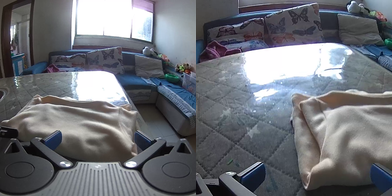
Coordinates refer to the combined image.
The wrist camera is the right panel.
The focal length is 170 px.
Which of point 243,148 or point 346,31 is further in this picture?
point 346,31

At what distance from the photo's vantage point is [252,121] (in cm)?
24.4

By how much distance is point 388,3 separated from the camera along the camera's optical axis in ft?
6.35

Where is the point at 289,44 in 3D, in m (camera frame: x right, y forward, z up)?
(-0.061, 1.685, 0.562)

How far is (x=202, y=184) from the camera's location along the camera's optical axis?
0.07 m

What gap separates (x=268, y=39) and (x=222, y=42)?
0.48 m

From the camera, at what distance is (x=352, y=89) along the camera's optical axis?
1.020 ft

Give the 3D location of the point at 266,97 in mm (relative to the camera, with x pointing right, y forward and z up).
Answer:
(-50, 298, 1)

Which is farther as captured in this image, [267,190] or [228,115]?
[228,115]

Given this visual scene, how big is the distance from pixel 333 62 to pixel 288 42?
1348mm

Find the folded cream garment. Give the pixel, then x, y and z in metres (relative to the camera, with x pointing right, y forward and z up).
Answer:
(373, 131), at (0.091, 0.173, -0.037)

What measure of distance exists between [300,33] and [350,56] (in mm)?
1346

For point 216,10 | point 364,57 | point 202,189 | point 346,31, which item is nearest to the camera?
point 202,189

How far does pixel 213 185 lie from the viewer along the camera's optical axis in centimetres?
7.9

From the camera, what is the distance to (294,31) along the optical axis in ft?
5.54

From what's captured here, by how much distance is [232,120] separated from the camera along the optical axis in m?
0.25

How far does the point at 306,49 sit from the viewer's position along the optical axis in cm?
52.6

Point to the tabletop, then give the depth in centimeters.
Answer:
(227, 91), 32.7 centimeters

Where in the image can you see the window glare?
(281, 66)

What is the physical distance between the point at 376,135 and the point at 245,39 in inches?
64.78
